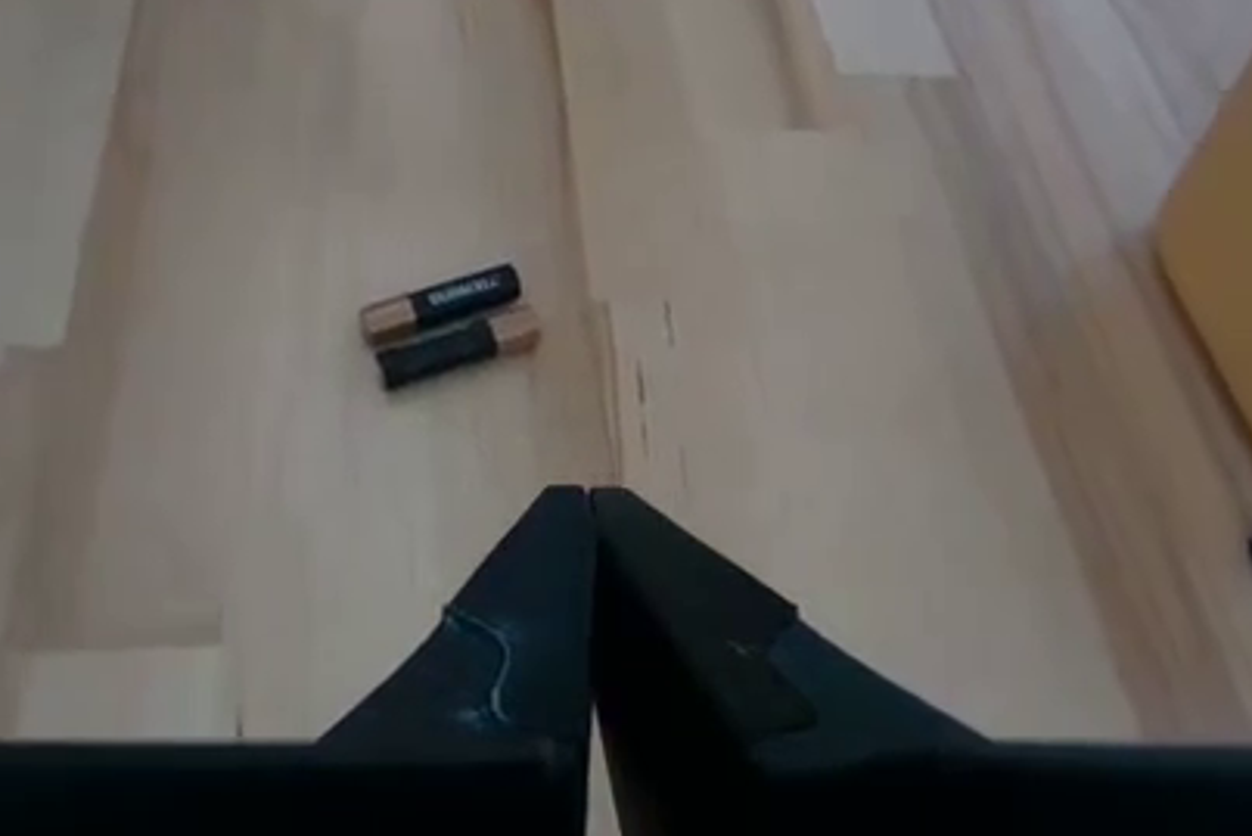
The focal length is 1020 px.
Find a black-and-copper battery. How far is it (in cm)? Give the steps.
Location: (495, 337)
Edge pixels: (379, 370), (537, 325)
Size in pixels = √((537 − 379)² + (370 − 325)²) = 164 px
Physical size ≈ 4.3 cm
Distance = focal length × physical size ÷ size in pixels = 1020 × 4.3 ÷ 164 = 26.7 cm
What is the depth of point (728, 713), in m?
0.061
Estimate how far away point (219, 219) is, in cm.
28.4
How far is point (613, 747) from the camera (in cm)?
8.8
